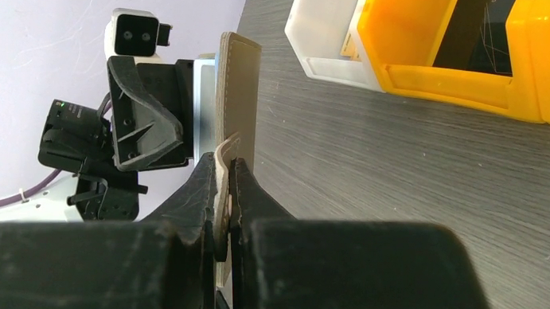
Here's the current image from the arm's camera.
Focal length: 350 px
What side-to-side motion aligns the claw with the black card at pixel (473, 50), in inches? About 7.2 in right.
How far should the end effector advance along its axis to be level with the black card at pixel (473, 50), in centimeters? Estimated 12.4 cm.
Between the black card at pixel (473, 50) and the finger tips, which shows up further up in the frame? In the frame, the black card at pixel (473, 50) appears further up.
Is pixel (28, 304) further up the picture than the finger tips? No.
